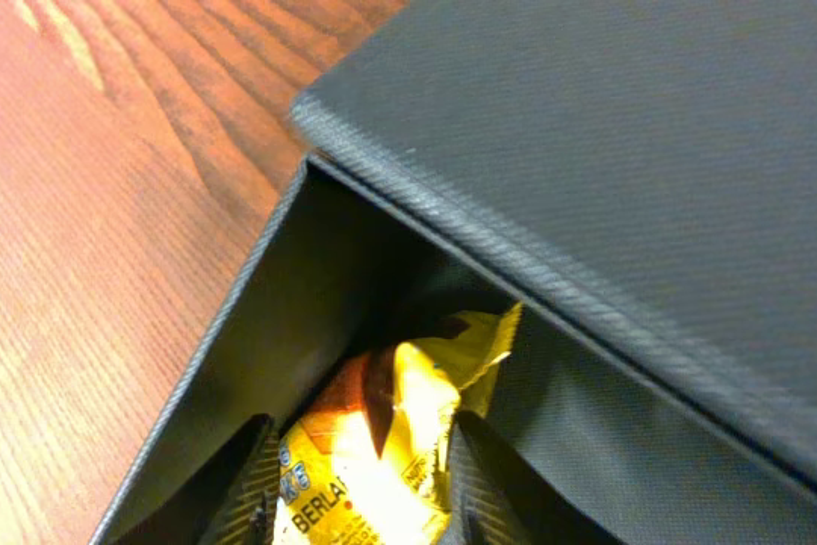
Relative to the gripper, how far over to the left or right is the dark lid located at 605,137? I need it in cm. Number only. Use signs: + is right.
2.9
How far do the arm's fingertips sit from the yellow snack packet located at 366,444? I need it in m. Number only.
0.013
